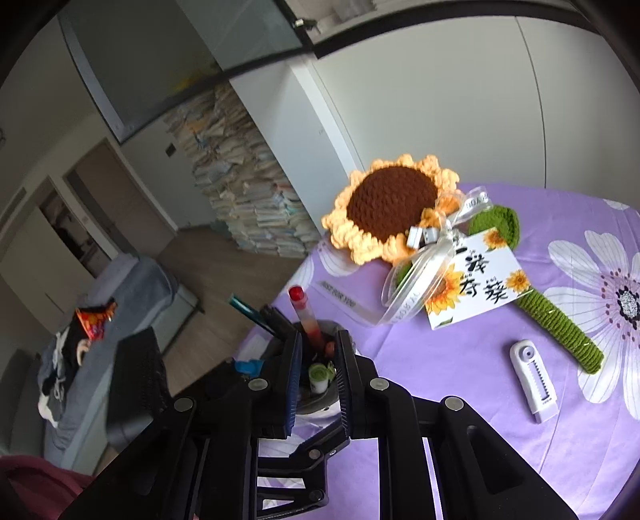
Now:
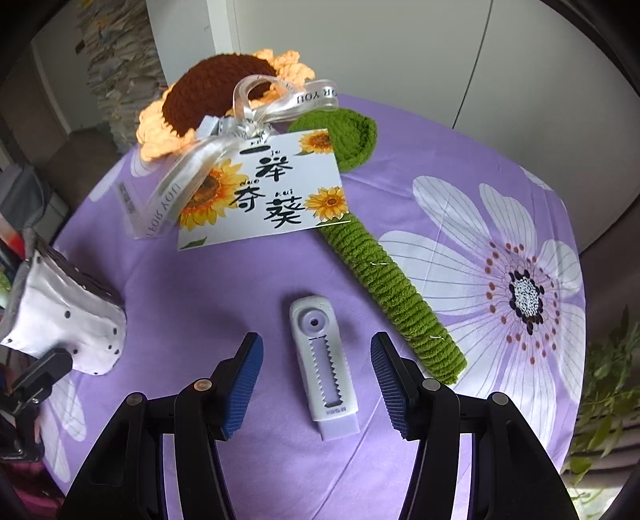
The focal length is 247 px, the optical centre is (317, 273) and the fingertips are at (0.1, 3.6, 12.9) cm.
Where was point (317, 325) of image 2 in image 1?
[530, 355]
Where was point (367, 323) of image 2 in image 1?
[549, 349]
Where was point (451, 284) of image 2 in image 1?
[586, 312]
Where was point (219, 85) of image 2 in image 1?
[404, 199]
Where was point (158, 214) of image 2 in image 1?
[407, 306]
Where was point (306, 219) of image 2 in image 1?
[510, 295]
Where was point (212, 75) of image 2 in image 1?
[395, 190]
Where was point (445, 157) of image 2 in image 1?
[558, 219]
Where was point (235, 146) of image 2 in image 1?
[451, 252]
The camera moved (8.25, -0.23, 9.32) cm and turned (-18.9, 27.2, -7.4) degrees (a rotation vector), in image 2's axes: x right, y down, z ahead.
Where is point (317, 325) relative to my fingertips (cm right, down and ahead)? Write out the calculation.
Match in image 1: (530, 355)
Lens distortion: too large to triangulate
Estimated depth ≈ 12.3 cm
Right of the camera = (x − centre x) × depth ÷ focal length = (317 − 317) × 12.3 ÷ 247 = 0.0 cm
Down from the camera = (y − centre y) × depth ÷ focal length = (325 − 273) × 12.3 ÷ 247 = 2.6 cm
Offset = (right, down, depth) − fingertips = (0.0, 2.6, 12.3) − (0.1, 3.6, 12.9) = (-0.1, -1.0, -0.6) cm
Between the fingers? maybe
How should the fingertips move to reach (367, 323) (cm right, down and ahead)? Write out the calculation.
Match in image 1: (549, 349)
Lens distortion: too large to triangulate
Estimated depth ≈ 14.1 cm
Right of the camera = (x − centre x) × depth ÷ focal length = (367 − 317) × 14.1 ÷ 247 = 2.9 cm
Down from the camera = (y − centre y) × depth ÷ focal length = (323 − 273) × 14.1 ÷ 247 = 2.9 cm
Offset = (right, down, depth) − fingertips = (2.9, 2.9, 14.1) − (0.1, 3.6, 12.9) = (2.8, -0.7, 1.2) cm
Between the fingers? maybe
